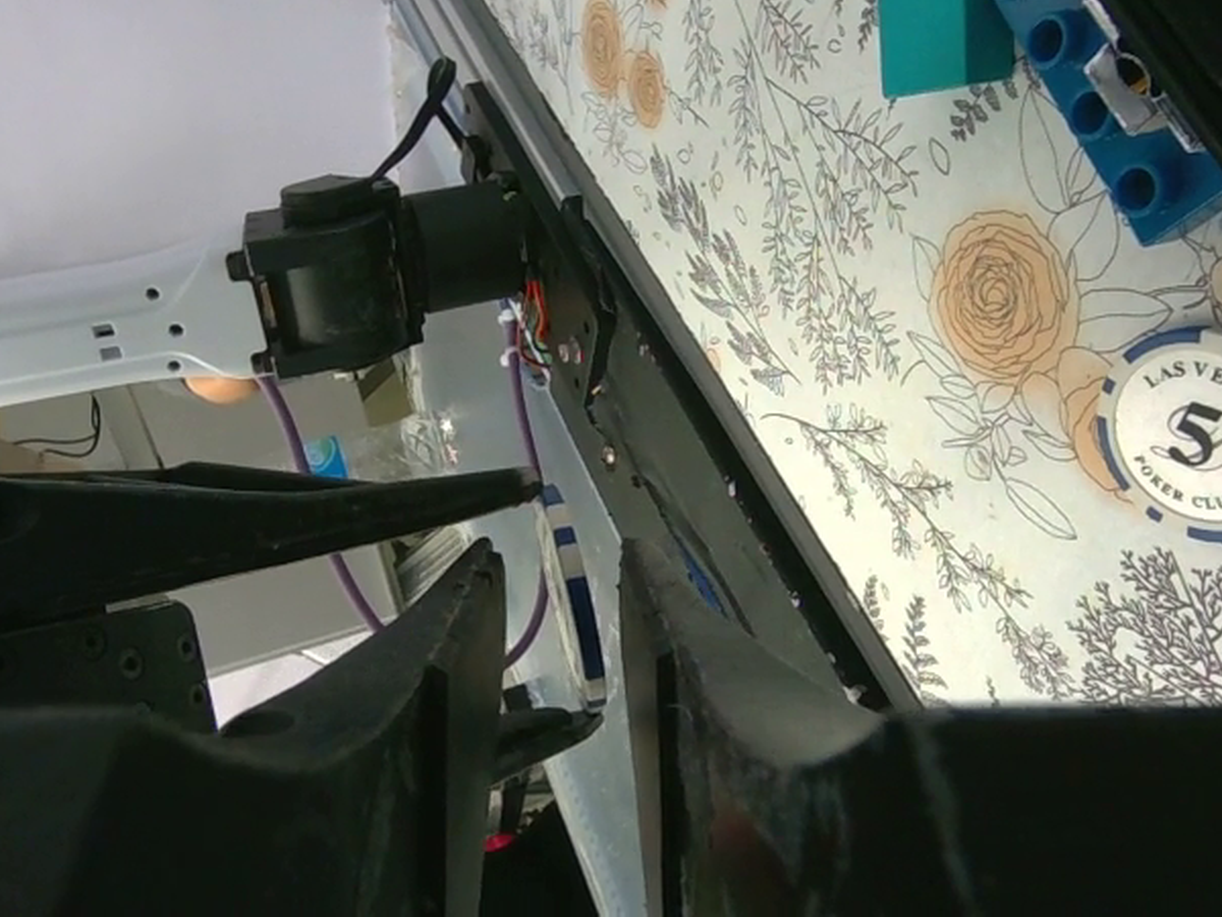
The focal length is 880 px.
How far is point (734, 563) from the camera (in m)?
0.352
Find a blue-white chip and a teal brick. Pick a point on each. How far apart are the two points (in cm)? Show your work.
Blue-white chip: at (1192, 402), depth ≈ 15.8 cm
Teal brick: at (946, 45), depth ≈ 17.7 cm
Gap in the image plane ≈ 8.2 cm
Depth gap = 17.7 − 15.8 = 1.9 cm
Straight-line distance = √(gap in the image plane² + depth gap²) = √(8.2² + 1.9²) = 8.4 cm
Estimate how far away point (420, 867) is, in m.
0.066
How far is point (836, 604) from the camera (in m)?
0.290
